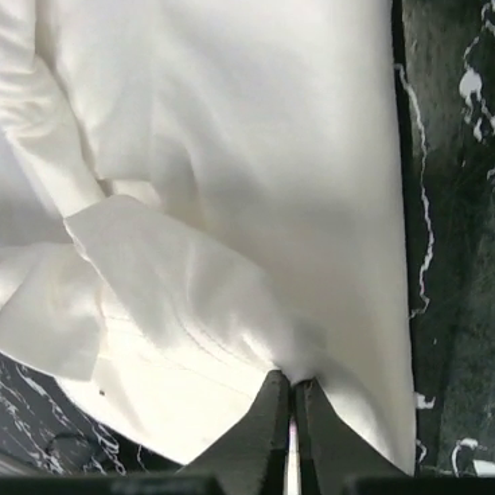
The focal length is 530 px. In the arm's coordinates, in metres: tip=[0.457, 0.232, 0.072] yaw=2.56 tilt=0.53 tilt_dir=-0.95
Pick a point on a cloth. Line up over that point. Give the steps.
Cloth: pixel (187, 140)
Spot straight below the gripper: (368, 278)
Gap right in the picture ≈ -0.071 m
Gap up in the picture ≈ 0.038 m
Picture right, in the arm's axes = (cos(yaw), sin(yaw)) = (cos(2.56), sin(2.56)) = (-0.836, 0.549)
Picture up, in the arm's axes = (-sin(yaw), cos(yaw)) = (-0.549, -0.836)
Move = gap right × picture right + gap up × picture up = -0.071 × (-0.836, 0.549) + 0.038 × (-0.549, -0.836) = (0.038, -0.071) m
Goal = tip + move = (0.457, 0.232) + (0.038, -0.071) = (0.495, 0.161) m
Length of the move = √(0.038² + (-0.071)²) = 0.081 m
Already lined up (within 0.02 m)? 0.081 ≥ 0.02, so no
